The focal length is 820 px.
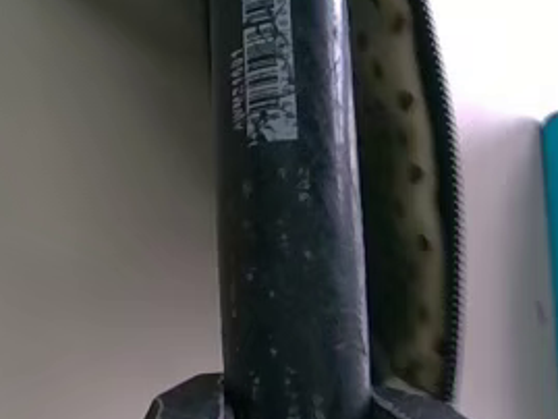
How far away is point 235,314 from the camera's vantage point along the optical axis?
91 mm

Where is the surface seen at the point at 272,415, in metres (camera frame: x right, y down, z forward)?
(-0.001, 0.022, 0.084)

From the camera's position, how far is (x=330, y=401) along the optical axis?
8.5cm

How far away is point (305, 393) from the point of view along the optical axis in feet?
0.28

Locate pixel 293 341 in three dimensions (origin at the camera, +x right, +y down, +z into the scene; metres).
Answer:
(0.002, 0.014, 0.087)

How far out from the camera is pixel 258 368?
0.09 m

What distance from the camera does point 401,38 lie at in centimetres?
15.2

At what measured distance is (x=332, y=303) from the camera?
0.09m

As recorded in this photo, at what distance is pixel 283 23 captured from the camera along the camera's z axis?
9.9 centimetres

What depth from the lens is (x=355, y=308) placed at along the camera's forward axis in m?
0.09

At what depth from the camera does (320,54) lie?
10.0 centimetres
